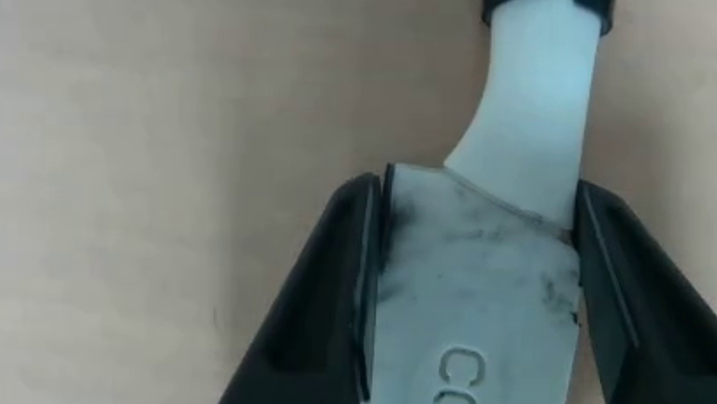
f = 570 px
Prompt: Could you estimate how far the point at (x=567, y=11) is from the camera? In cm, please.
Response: It's 11.8 centimetres away.

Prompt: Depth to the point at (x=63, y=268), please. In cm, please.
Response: The point at (x=63, y=268) sits about 16.0 centimetres away.

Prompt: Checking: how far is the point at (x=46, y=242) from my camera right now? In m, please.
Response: Depth: 0.160 metres.

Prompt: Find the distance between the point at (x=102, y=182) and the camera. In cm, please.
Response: It's about 15.7 centimetres away.

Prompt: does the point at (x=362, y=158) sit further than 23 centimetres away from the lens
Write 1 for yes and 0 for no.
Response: 0

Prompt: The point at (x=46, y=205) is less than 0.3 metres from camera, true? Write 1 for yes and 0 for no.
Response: 1

